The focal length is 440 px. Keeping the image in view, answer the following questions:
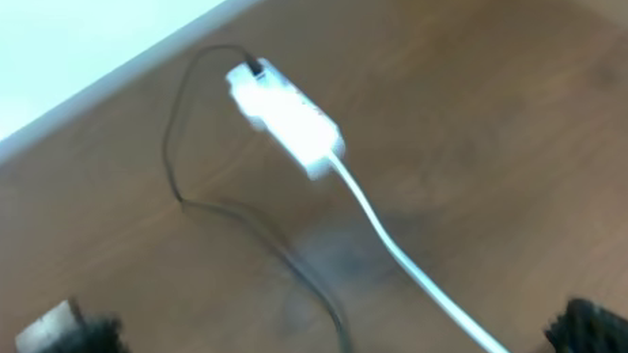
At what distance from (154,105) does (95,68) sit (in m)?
0.14

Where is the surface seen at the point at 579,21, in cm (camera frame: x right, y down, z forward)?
(36.1, -21.1, 58.8)

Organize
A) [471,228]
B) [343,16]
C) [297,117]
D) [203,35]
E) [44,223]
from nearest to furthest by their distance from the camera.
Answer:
[471,228] → [297,117] → [44,223] → [343,16] → [203,35]

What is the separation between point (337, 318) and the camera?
0.45m

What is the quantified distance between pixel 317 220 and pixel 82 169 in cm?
38.2

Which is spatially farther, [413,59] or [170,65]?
[170,65]

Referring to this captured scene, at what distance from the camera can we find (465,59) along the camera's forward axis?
59.8 centimetres

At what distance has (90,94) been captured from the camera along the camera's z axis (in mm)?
754

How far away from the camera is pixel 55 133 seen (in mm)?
721

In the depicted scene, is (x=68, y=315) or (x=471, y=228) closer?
(x=471, y=228)

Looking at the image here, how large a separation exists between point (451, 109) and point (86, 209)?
20.10 inches

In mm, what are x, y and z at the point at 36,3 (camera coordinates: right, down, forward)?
(-401, -250, 645)

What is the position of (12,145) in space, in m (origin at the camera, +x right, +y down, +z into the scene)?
(-0.492, -0.050, 0.729)

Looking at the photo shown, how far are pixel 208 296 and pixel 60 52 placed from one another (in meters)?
0.48

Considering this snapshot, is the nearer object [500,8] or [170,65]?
[500,8]

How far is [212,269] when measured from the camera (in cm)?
51.4

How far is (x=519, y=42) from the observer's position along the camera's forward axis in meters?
0.59

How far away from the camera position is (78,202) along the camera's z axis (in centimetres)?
62.5

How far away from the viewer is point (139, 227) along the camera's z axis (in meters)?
0.57

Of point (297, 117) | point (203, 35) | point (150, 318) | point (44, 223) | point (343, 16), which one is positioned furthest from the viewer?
point (203, 35)

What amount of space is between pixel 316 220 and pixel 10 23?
53.2cm

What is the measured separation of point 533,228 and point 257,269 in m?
0.30

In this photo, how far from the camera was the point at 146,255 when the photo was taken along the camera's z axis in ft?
1.80
